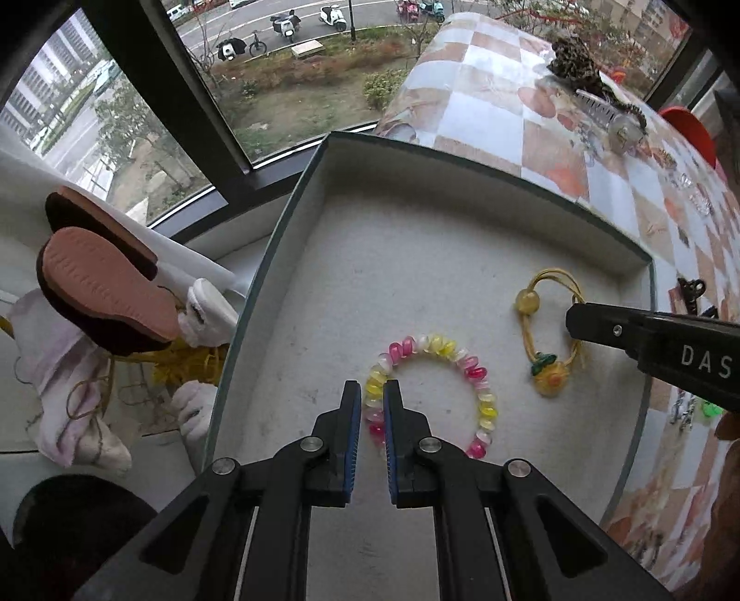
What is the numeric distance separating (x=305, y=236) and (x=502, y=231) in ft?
0.36

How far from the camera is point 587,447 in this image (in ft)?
0.41

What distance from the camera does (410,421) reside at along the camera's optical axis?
3.59 inches

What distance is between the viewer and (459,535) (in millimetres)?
43

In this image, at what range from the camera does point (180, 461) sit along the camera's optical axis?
57.8 centimetres

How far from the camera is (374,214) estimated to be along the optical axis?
0.15m

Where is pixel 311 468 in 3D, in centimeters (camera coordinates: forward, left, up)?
(6.9, 1.7, -4.2)

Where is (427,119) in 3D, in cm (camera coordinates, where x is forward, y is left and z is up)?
(17.1, -4.0, 14.5)

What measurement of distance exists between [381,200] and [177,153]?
5.918ft

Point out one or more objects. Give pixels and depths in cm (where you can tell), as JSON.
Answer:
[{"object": "beaded bracelet", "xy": [435, 393]}, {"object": "box", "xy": [296, 194], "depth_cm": 12.1}]

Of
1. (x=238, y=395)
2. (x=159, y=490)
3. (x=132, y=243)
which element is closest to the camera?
(x=238, y=395)

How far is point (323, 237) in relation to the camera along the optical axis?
0.15 meters

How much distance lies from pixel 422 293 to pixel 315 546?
0.503 ft

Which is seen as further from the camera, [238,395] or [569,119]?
[569,119]

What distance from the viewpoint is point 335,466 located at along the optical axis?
0.231 feet

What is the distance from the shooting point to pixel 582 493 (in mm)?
118

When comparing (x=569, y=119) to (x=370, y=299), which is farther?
(x=569, y=119)

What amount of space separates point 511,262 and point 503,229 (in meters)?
0.02
